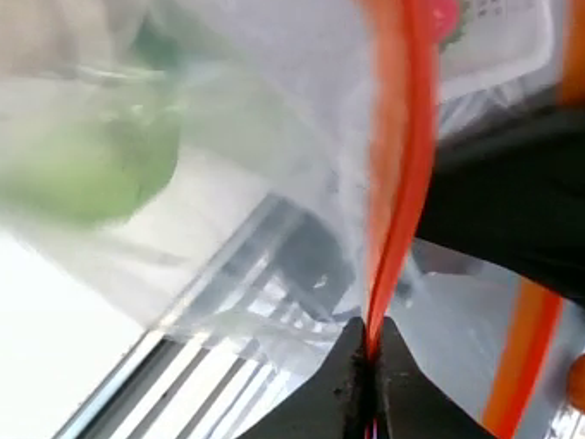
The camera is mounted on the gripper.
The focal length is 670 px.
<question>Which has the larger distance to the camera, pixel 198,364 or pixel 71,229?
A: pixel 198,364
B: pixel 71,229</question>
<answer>A: pixel 198,364</answer>
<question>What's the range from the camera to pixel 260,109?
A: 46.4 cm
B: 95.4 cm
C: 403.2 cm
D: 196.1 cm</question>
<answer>A: 46.4 cm</answer>
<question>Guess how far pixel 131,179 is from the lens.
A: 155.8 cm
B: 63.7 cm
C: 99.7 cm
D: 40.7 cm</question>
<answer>D: 40.7 cm</answer>
